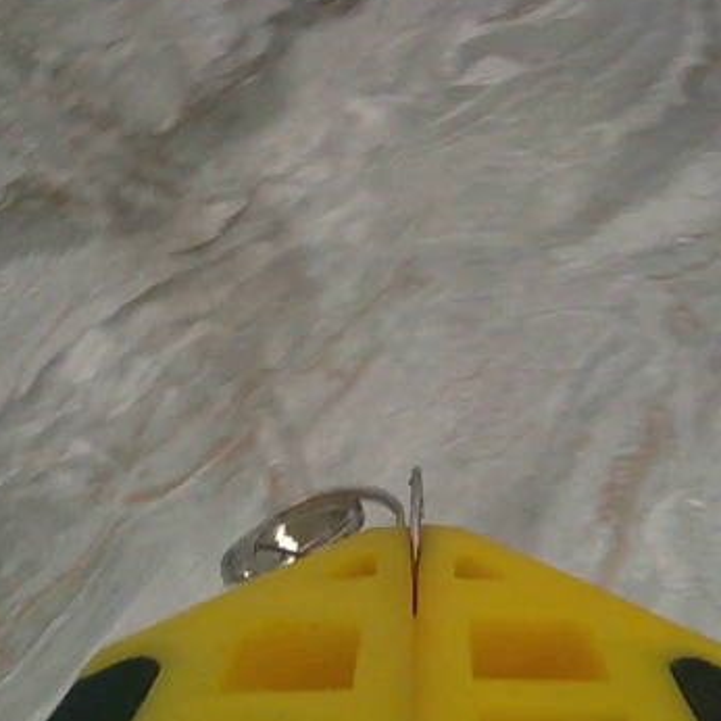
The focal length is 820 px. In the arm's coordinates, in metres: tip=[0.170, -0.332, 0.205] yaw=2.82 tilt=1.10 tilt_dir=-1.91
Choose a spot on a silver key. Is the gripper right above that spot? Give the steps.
Silver key: at (296, 530)
Where the gripper would land: below the image
Gap right in the image ≈ -0.033 m
Gap up in the image ≈ 0.071 m
Image right, in the arm's axes = (cos(yaw), sin(yaw)) = (cos(2.82), sin(2.82)) = (-0.949, 0.316)
Image up, in the arm's axes = (-sin(yaw), cos(yaw)) = (-0.316, -0.949)
Move = gap right × image right + gap up × image up = -0.033 × (-0.949, 0.316) + 0.071 × (-0.316, -0.949) = (0.009, -0.078) m
Goal = tip + move = (0.170, -0.332) + (0.009, -0.078) = (0.179, -0.410) m
Length of the move = √(0.009² + (-0.078)²) = 0.079 m
Lined up (within 0.02 m)? 0.079 ≥ 0.02, so no
